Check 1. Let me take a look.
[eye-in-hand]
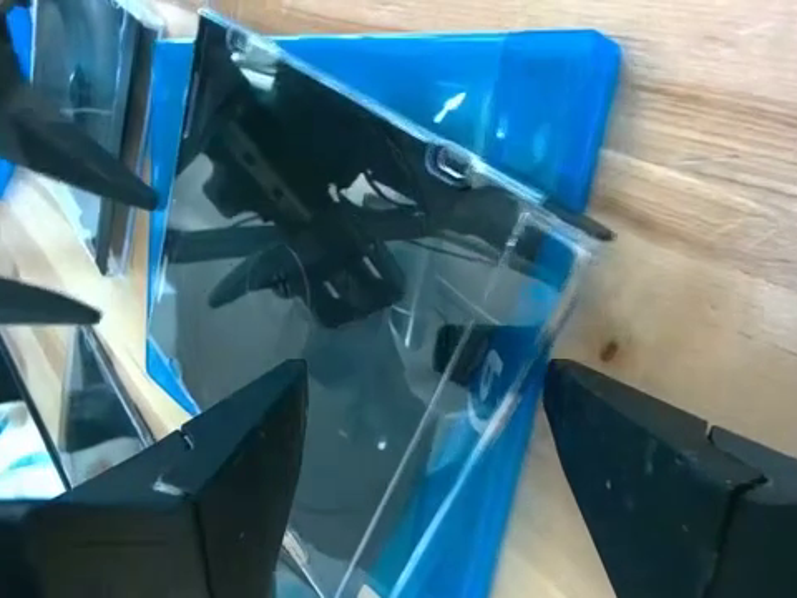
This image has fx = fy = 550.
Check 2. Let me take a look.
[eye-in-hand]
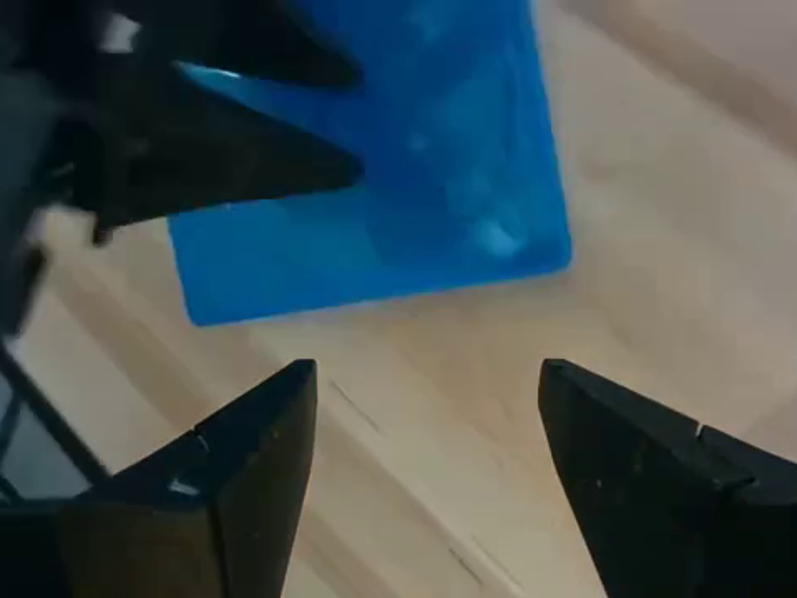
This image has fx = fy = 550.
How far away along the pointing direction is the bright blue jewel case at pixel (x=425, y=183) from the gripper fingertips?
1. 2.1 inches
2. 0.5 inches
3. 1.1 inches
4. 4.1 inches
4. 4.1 inches
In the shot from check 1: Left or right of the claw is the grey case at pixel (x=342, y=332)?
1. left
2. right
1. left
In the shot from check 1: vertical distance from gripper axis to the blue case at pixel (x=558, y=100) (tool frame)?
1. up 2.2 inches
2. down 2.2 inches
1. up 2.2 inches
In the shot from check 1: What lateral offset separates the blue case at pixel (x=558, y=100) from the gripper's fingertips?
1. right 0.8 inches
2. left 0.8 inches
1. right 0.8 inches
